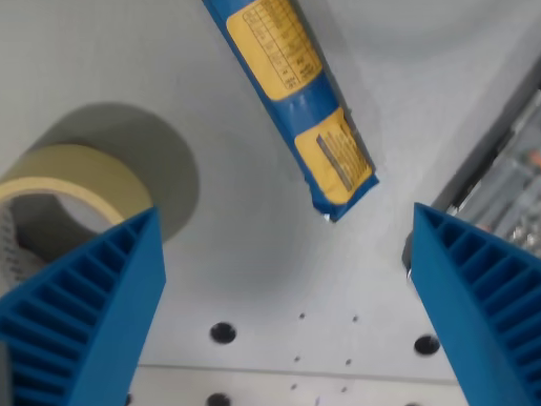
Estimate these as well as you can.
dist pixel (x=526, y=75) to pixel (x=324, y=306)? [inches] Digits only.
7.4
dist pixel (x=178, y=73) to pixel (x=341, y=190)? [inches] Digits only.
4.4
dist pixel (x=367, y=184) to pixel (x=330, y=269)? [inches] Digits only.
2.8
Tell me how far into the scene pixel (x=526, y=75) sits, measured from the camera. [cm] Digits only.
35.4
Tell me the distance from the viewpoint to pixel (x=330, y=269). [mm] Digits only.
407
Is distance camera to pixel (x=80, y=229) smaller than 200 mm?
no
